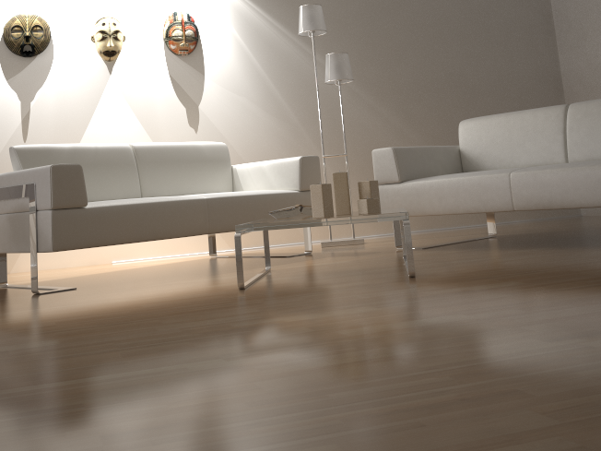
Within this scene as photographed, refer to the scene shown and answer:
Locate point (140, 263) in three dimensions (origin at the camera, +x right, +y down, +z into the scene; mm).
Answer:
(-1042, 238, 5407)

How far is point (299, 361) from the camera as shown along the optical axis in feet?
5.97

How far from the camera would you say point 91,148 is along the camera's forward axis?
4.58m

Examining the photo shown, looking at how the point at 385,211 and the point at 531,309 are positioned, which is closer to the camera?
the point at 531,309

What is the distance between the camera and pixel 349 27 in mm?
6226

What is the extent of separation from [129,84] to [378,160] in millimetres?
2041

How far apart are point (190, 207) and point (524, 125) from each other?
1.99 metres

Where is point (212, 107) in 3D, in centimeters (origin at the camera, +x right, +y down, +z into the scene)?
(-64, -85, 587)

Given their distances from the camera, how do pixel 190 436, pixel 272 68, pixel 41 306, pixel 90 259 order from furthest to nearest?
pixel 272 68 > pixel 90 259 > pixel 41 306 > pixel 190 436

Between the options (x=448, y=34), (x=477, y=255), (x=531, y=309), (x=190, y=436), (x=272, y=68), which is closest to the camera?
(x=190, y=436)

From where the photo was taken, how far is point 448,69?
6.51m

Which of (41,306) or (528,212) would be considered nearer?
(41,306)

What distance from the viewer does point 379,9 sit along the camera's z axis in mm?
6308

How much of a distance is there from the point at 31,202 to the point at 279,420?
2760mm

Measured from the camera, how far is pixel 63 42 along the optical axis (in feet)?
18.1

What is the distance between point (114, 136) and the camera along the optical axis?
18.5 feet

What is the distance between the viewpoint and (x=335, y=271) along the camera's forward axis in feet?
12.3

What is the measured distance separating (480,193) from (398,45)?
2504mm

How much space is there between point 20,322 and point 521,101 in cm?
497

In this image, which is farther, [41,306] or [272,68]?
[272,68]

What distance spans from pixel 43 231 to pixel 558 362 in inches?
107

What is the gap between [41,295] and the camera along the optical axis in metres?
3.74

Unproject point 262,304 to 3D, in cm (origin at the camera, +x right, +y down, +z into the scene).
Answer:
(-13, 26, 280)
